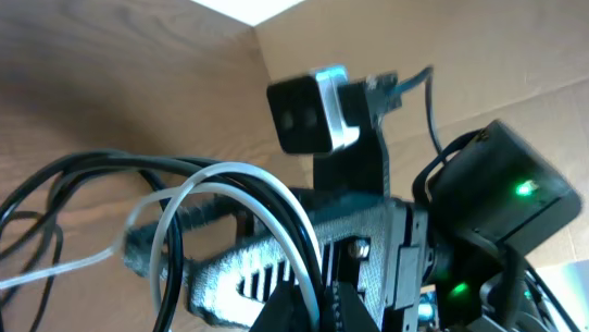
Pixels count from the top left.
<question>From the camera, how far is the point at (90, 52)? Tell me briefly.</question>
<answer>46.0 cm.</answer>
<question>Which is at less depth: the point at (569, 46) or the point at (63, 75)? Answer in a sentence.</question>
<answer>I'd say the point at (63, 75).</answer>
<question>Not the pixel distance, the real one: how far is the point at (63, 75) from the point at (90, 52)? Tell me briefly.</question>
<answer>Close to 5.8 cm.</answer>
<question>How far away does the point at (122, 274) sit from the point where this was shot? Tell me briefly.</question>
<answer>Roughly 40.4 cm.</answer>
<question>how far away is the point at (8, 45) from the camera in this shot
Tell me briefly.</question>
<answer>Approximately 37.4 cm.</answer>
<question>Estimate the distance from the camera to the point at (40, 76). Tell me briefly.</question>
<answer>Looks like 39.4 cm.</answer>
